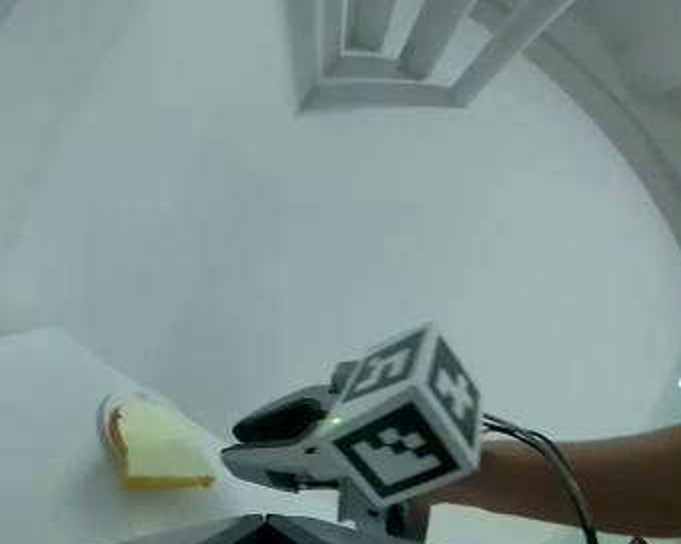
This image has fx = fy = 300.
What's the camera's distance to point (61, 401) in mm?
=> That's 242 mm.
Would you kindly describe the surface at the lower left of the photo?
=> A plain white tabletop
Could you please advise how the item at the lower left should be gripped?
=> Gently, by the edges, without squashing it
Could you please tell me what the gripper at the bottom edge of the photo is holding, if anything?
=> Nothing
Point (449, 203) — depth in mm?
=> Around 1221 mm.
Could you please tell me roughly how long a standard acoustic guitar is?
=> About one metre
